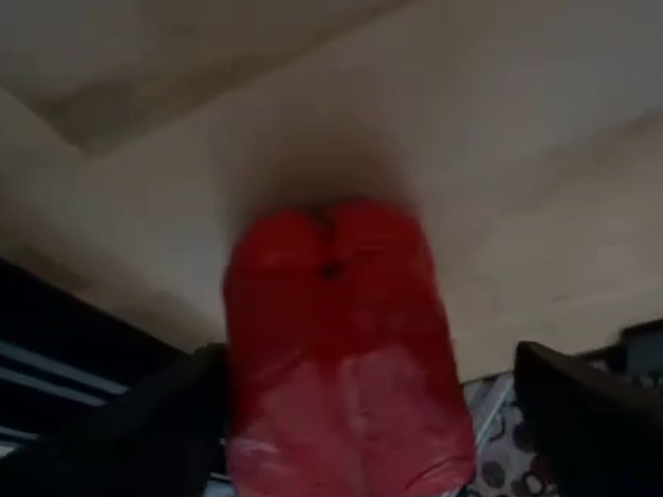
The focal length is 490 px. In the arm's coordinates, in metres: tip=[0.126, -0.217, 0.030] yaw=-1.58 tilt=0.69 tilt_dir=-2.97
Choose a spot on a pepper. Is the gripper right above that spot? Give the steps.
Pepper: pixel (343, 355)
Where the gripper would land: (376, 361)
Offset right in the picture ≈ -0.009 m
Offset up in the picture ≈ 0.015 m
Picture right, in the arm's axes = (cos(yaw), sin(yaw)) = (cos(-1.58), sin(-1.58)) = (-0.009, -1.000)
Picture up, in the arm's axes = (-sin(yaw), cos(yaw)) = (1.000, -0.009)
Move = offset right × picture right + offset up × picture up = -0.009 × (-0.009, -1.000) + 0.015 × (1.000, -0.009) = (0.015, 0.009) m
New position = tip + move = (0.126, -0.217) + (0.015, 0.009) = (0.141, -0.208) m
Length of the move = √(0.015² + 0.009²) = 0.017 m
Lined up (within 0.02 m)? 0.017 < 0.02, so yes
